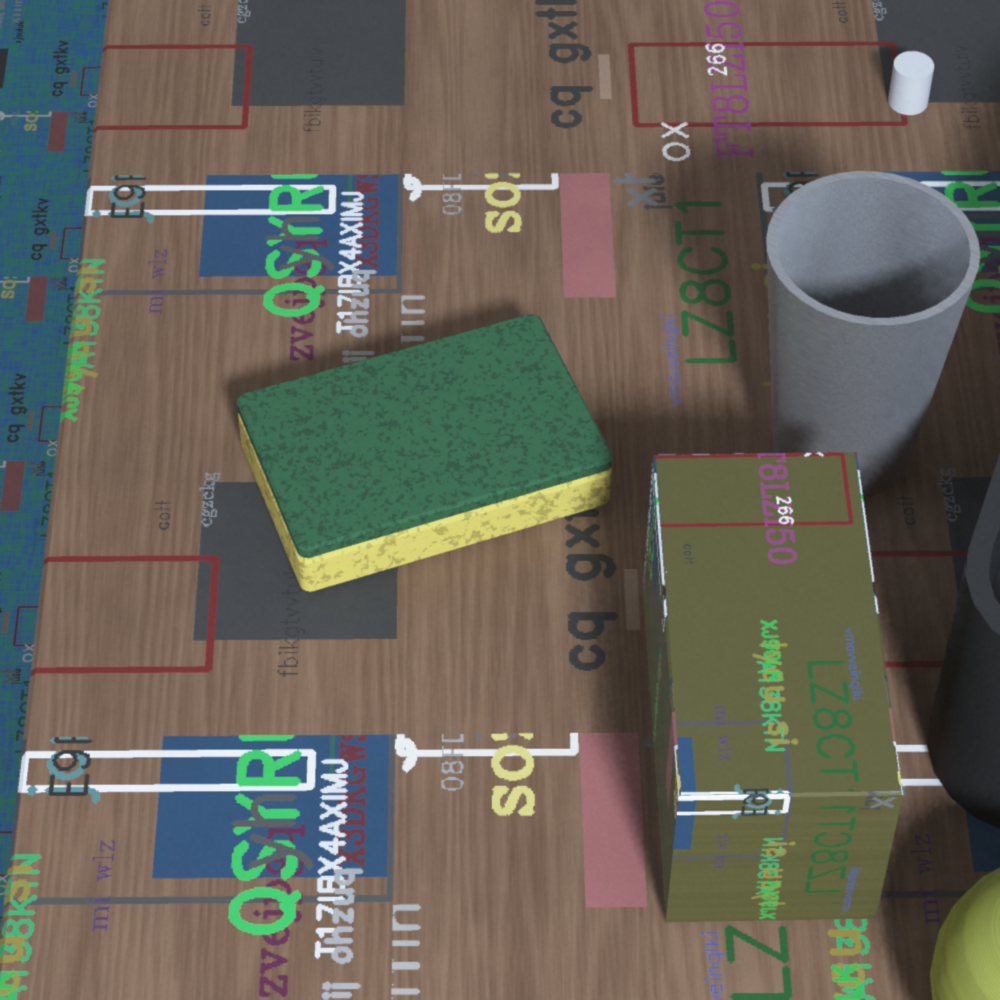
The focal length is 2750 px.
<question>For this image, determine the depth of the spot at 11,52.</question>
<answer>The camera is 214.6 centimetres from the spot at 11,52.</answer>
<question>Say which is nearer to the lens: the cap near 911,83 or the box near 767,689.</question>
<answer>The box, I think.</answer>
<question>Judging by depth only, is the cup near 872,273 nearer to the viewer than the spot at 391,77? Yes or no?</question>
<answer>Yes</answer>
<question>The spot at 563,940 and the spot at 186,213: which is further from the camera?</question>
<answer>The spot at 186,213, I'd say.</answer>
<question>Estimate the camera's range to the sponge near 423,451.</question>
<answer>It's 90.4 centimetres away.</answer>
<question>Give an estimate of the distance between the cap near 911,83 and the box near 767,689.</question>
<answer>Approximately 32.6 centimetres.</answer>
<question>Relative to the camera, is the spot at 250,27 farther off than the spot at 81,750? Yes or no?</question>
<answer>Yes</answer>
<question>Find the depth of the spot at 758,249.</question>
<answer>It's roughly 99.6 centimetres from the lens.</answer>
